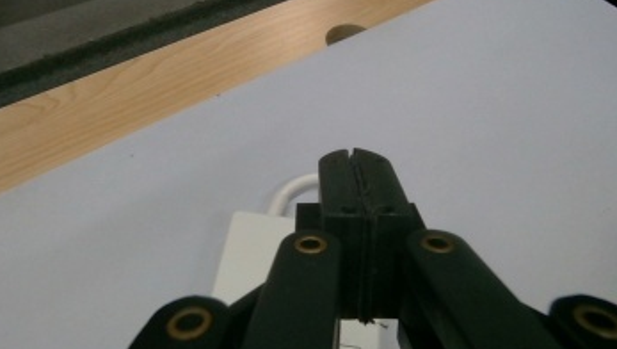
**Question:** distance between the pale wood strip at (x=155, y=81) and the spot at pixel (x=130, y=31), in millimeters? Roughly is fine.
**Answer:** ~1073 millimetres

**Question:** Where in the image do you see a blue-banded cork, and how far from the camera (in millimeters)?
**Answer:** not in frame

